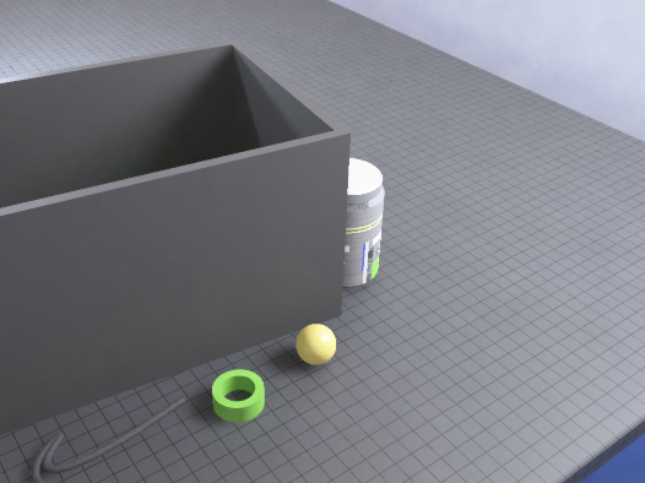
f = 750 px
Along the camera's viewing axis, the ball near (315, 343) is 72 cm out.
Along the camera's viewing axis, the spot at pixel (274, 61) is 138 cm out.
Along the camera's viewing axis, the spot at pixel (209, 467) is 65 cm out.
